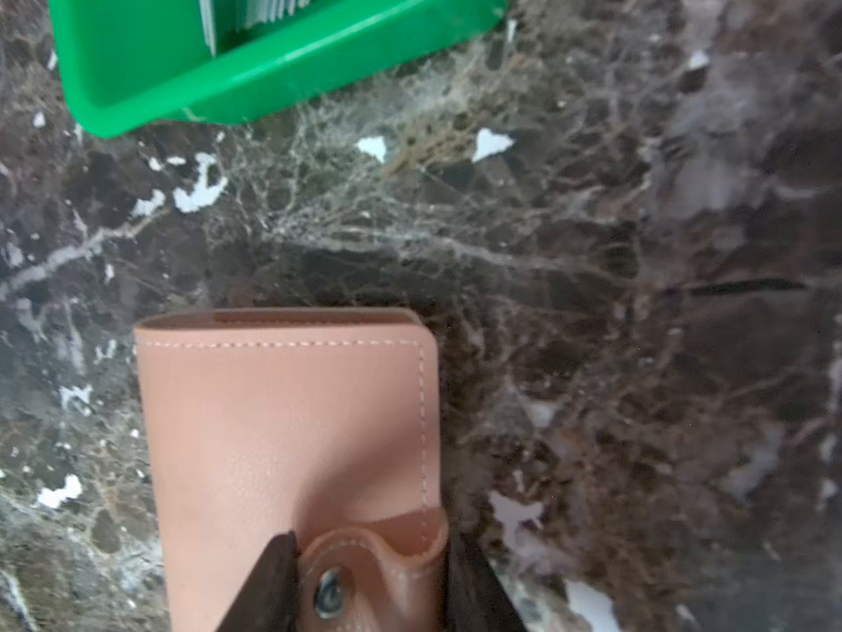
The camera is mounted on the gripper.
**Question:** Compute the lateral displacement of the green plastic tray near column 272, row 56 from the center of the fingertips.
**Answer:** Left by 1.4 centimeters.

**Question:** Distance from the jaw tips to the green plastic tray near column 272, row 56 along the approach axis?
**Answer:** 2.1 centimeters.

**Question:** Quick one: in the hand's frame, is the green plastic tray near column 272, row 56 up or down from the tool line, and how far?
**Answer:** Up by 8.8 centimeters.

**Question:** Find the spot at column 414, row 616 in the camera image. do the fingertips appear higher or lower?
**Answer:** Higher.

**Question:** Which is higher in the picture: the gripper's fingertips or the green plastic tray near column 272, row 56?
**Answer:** The green plastic tray near column 272, row 56.

